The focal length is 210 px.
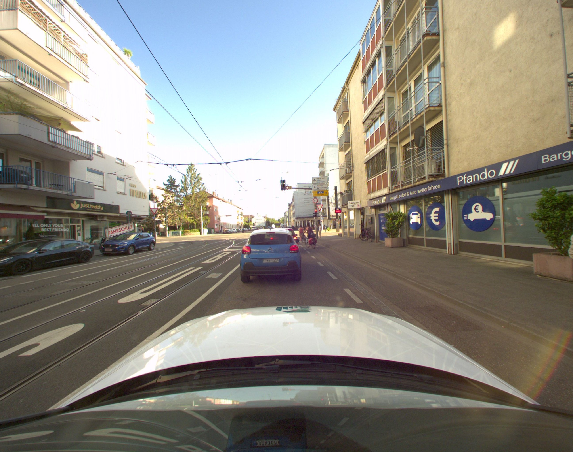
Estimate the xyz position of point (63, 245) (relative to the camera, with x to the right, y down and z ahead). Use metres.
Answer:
(-11.73, 1.07, 11.10)

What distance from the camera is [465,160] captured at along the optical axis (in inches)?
297

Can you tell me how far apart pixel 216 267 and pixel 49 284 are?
4764 millimetres

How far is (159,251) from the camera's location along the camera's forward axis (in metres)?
15.7

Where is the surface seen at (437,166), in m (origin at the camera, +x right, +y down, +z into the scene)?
(5.93, -2.34, 8.68)

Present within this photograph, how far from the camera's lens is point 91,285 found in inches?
245

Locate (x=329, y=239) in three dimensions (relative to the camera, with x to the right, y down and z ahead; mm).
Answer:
(3700, 1355, 20325)

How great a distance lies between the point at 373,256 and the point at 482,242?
352 cm

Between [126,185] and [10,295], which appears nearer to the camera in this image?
[10,295]

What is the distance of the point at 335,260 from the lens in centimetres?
936

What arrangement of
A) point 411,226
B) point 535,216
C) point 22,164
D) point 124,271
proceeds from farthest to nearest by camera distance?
1. point 22,164
2. point 411,226
3. point 124,271
4. point 535,216

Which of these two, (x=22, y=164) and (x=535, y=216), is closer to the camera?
(x=535, y=216)

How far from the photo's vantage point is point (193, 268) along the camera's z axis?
8288mm

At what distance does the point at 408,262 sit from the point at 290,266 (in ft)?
14.3

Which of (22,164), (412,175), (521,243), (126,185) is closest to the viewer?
(521,243)

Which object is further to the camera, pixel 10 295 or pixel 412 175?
pixel 412 175

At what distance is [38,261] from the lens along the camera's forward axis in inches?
386

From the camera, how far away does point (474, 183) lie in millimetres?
7043

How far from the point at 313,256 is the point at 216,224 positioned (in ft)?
189

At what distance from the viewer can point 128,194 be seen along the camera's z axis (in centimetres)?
2110

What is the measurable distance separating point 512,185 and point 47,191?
23.1m

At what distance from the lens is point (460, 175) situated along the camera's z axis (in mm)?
7201

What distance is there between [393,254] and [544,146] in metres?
5.25
